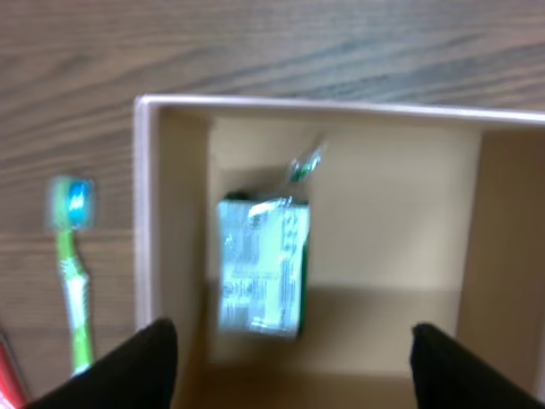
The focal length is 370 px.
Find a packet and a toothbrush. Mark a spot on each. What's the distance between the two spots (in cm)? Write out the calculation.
Packet: at (260, 267), depth: about 23.3 cm
Toothbrush: at (73, 273), depth: about 26.5 cm
Gap in the image plane: about 13.9 cm
Depth gap = 26.5 - 23.3 = 3.2 cm
Distance = sqrt(gap in the image plane^2 + depth gap^2) = sqrt(13.9^2 + 3.2^2) = 14.3 cm
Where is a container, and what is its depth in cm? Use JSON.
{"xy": [387, 109], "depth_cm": 14.9}
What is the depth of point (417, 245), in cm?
25.7
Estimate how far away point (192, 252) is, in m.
0.226
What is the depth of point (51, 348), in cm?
27.8
